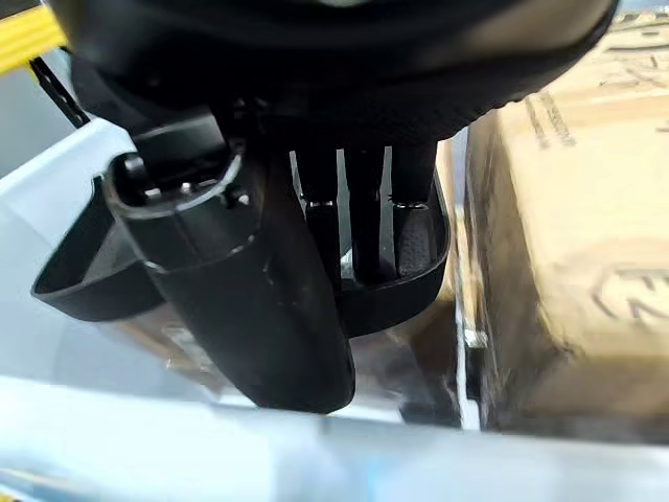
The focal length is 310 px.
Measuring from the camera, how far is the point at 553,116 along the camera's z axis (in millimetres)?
161

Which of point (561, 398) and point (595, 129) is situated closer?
point (561, 398)

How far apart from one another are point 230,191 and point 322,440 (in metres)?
0.080

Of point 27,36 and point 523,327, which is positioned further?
point 27,36

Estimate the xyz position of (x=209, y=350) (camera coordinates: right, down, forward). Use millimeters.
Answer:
(-32, 23, 80)

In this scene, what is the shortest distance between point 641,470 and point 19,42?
81.1cm

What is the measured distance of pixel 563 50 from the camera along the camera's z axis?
0.175ft

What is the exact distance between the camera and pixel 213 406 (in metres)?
0.104

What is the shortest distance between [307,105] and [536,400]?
0.134 m

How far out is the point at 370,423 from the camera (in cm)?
9.4

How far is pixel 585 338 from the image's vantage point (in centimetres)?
9.6

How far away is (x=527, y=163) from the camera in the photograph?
0.474 ft

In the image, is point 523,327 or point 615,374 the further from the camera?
point 523,327

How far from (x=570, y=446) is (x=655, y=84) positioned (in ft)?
0.609

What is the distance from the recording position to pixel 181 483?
10.5 centimetres

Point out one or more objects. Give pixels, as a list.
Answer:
- cardboard carton (576,261)

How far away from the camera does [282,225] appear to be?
6.8 centimetres

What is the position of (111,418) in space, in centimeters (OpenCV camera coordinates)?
(-8.4, 5.9, 11.9)
